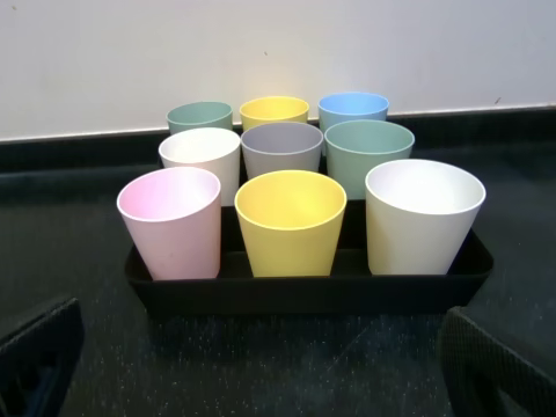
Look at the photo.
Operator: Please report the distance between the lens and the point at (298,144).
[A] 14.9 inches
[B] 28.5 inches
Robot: A
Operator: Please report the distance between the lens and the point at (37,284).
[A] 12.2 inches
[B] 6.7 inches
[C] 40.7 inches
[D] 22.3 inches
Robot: A
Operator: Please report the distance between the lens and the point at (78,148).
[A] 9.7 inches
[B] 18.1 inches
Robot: B
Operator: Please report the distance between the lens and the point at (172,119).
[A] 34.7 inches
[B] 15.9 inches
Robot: B
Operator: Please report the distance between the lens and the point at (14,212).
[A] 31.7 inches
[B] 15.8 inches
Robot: B
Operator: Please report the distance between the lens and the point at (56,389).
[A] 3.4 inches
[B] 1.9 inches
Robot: A
